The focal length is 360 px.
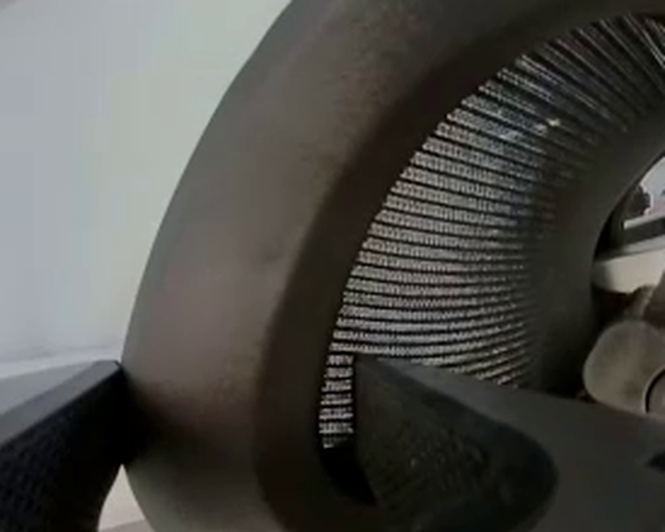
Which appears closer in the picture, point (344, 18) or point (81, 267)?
point (344, 18)

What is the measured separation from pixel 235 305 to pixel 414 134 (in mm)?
49

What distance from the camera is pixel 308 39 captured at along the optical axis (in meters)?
0.059

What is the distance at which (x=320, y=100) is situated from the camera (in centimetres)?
6.2

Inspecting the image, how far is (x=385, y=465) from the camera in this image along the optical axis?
86mm

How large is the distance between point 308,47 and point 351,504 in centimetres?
11.4

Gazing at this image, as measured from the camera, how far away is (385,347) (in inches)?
4.58

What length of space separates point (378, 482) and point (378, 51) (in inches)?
3.80

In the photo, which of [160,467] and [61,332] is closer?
[160,467]

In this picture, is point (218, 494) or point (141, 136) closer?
point (218, 494)

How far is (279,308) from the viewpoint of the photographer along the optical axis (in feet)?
0.232

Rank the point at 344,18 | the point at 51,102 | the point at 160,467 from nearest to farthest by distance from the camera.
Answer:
the point at 344,18 < the point at 160,467 < the point at 51,102

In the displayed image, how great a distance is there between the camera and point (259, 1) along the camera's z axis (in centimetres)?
106.0

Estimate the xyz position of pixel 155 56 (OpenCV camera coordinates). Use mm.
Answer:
(-486, -594, 838)

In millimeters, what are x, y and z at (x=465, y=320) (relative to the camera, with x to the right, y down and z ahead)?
(46, 19, 132)

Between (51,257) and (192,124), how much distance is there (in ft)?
1.732

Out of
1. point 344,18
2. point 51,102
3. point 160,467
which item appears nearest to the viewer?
point 344,18

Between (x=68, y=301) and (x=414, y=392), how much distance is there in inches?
35.47

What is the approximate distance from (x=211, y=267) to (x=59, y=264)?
88.0cm

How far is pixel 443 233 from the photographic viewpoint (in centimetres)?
11.2

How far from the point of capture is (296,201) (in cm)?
6.6

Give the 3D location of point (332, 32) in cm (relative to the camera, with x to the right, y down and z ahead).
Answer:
(0.2, -4.2, 5.9)

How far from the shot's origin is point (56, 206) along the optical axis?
0.698 metres
